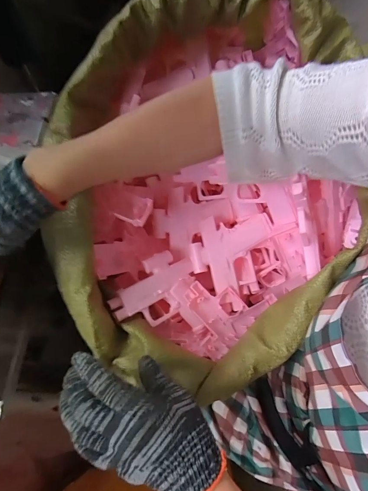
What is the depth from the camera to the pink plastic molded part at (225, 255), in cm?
43.5
